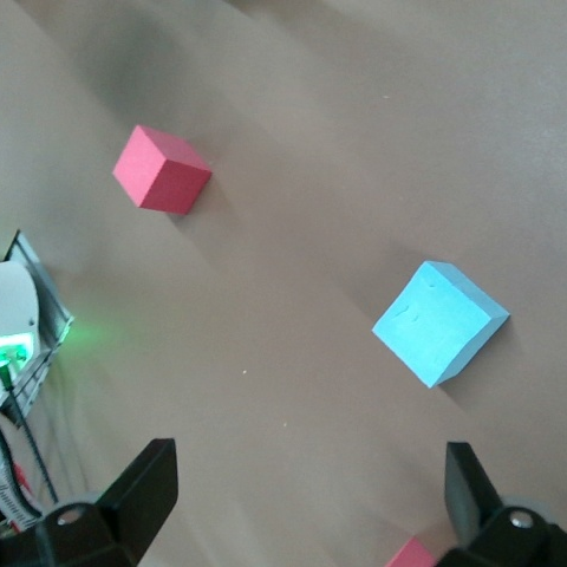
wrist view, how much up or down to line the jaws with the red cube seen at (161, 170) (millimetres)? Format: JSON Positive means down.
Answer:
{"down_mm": -138}
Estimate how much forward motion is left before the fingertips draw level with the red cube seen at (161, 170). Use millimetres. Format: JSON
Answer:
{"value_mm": 297}
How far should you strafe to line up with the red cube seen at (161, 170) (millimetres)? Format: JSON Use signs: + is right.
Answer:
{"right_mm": -165}
